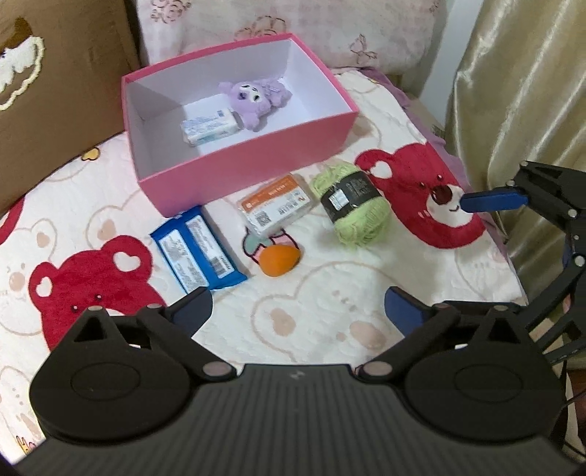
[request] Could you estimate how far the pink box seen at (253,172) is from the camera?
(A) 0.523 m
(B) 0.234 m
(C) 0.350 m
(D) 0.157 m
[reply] C
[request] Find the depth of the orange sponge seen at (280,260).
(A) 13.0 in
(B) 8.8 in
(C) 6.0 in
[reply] A
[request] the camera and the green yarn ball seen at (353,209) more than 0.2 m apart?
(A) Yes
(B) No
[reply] A
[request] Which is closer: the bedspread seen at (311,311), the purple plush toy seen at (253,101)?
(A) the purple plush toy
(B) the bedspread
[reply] B
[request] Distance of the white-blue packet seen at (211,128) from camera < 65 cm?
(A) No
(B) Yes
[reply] B
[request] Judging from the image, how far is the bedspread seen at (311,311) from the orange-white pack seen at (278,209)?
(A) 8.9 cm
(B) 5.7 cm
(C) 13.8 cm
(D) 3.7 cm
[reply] C
